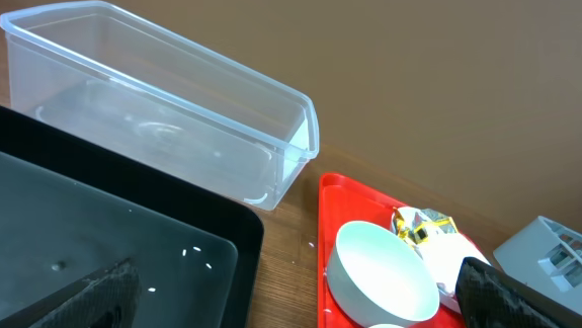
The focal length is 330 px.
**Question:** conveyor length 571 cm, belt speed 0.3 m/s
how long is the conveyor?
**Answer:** The conveyor is 571 cm long.

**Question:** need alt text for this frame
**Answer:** A clear plastic bin, a black tray and a red tray holding a pale cup and a wrapped item sit on a wooden surface.

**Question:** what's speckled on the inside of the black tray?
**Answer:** small white specks

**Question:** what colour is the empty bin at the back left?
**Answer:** It's clear, with no real tint.

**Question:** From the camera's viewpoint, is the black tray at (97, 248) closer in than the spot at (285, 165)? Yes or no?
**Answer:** yes

